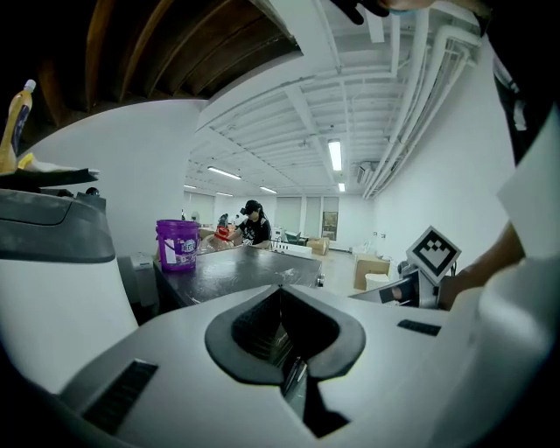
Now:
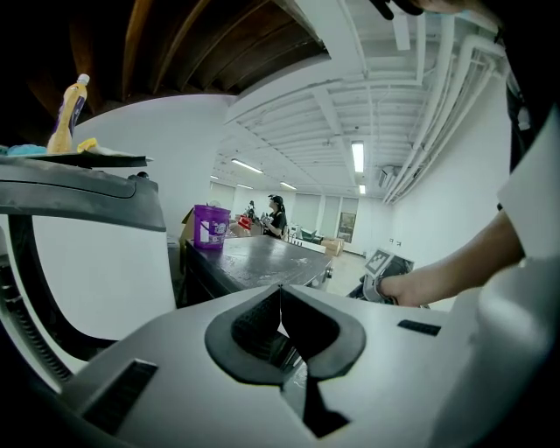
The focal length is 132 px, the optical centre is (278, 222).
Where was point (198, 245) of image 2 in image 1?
[165, 267]
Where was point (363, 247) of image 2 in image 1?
[348, 243]
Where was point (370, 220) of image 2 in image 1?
[352, 217]
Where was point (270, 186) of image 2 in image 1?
[250, 192]
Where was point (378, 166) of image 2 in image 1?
[355, 163]
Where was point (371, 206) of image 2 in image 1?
[352, 203]
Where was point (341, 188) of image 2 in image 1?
[321, 188]
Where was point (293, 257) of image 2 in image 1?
[278, 270]
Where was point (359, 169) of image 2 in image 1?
[337, 167]
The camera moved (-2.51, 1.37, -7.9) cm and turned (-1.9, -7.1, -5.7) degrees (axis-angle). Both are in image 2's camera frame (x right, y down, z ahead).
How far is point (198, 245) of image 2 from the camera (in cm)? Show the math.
In image 1: (165, 267)
Lens distortion: too large to triangulate
Depth ≈ 50.0 cm
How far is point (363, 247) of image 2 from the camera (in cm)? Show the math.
In image 1: (348, 243)
Lens distortion: too large to triangulate
Depth ≈ 445.9 cm
